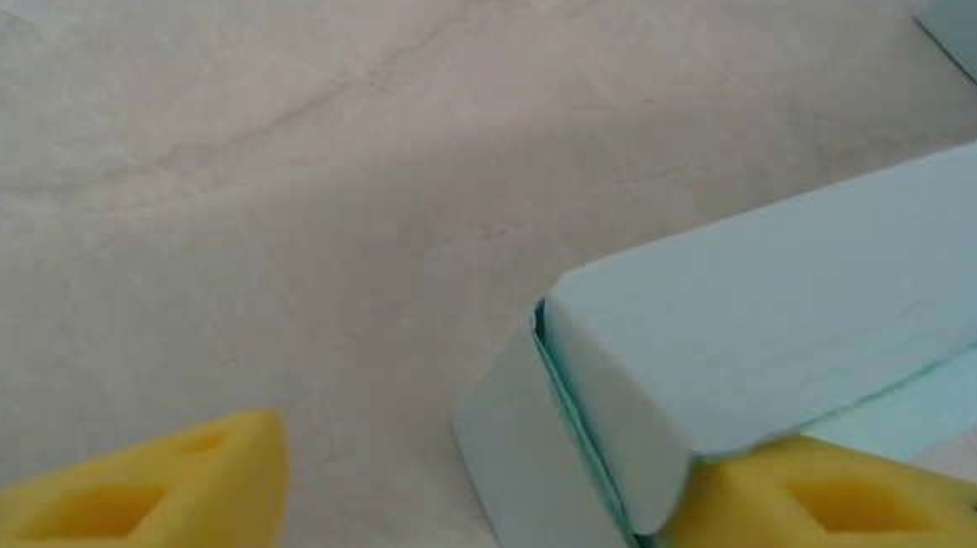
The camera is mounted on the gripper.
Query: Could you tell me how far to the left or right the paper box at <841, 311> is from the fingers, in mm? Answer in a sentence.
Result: Measured sideways from the fingers, the position of the paper box at <841, 311> is 54 millimeters right.
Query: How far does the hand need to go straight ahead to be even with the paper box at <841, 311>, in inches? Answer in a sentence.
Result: Measured along the approach axis, the fingertips are short of the paper box at <841, 311> by 0.4 inches.
